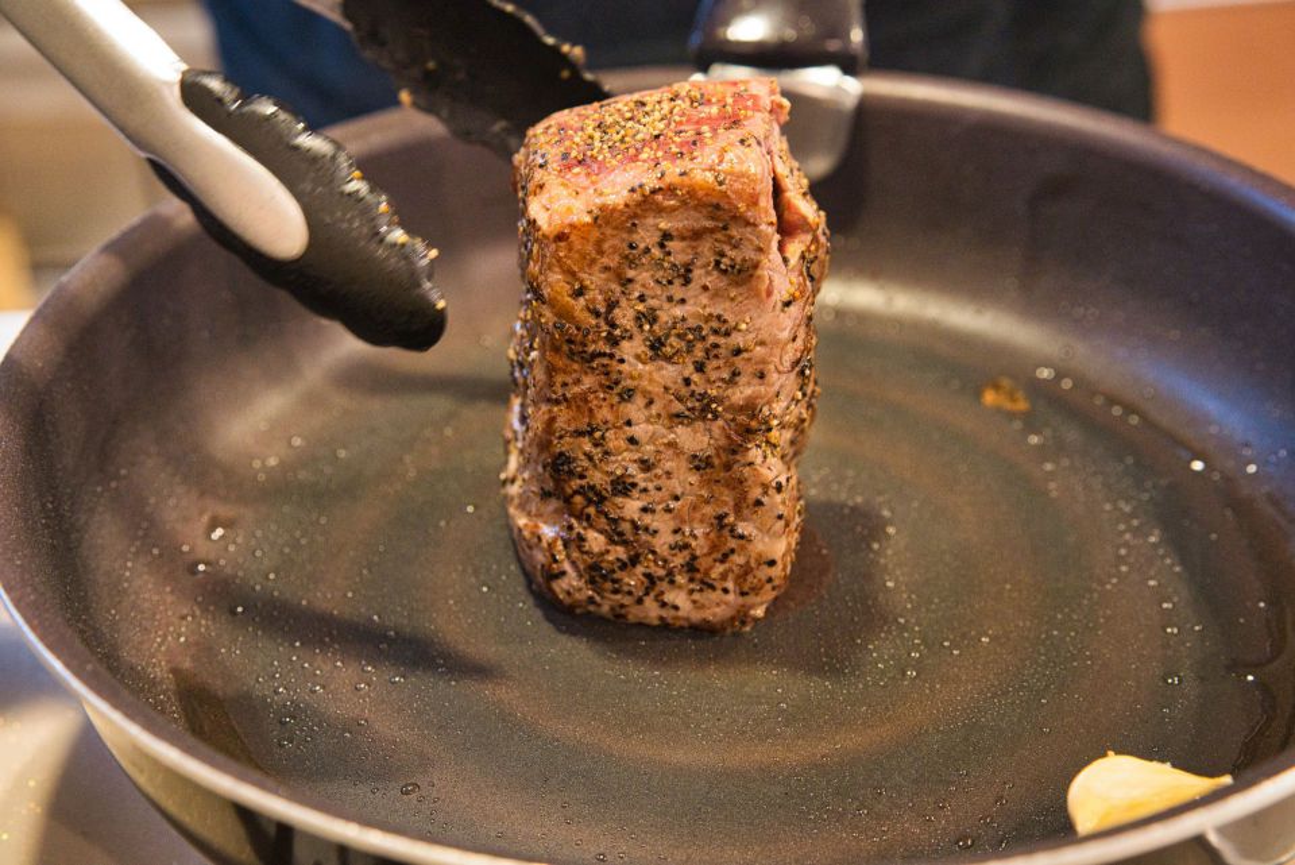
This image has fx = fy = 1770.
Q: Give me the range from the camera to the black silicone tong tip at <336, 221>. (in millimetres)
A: 351 millimetres.
